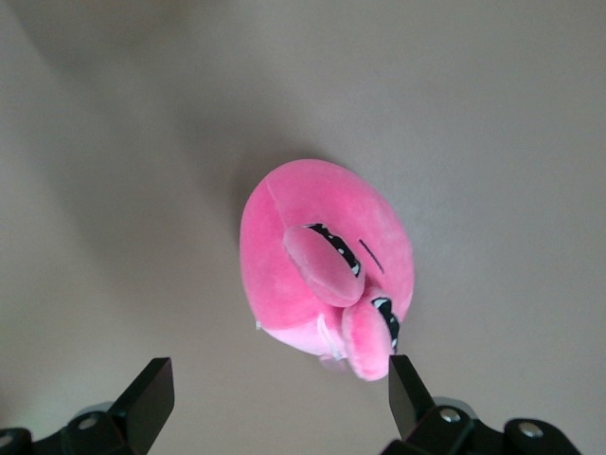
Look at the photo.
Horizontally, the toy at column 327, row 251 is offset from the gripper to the right.
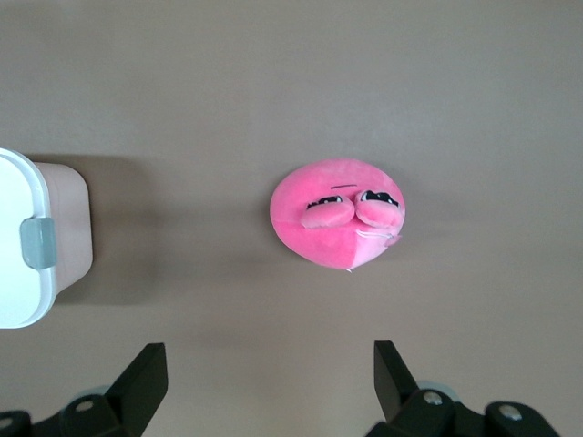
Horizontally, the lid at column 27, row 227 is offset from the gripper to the left.
